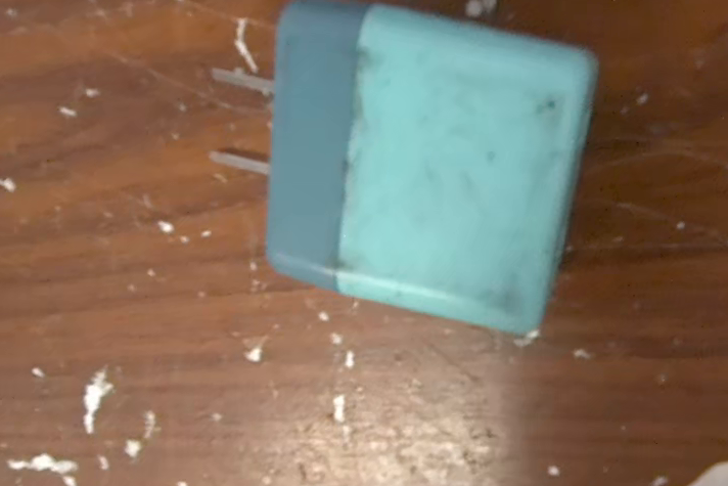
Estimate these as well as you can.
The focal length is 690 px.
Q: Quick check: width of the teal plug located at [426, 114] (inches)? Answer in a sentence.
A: The estimated width of the teal plug located at [426, 114] is 1.8in.
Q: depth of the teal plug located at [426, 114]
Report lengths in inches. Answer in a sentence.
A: By my estimate, the teal plug located at [426, 114] is 3.9in from the camera.
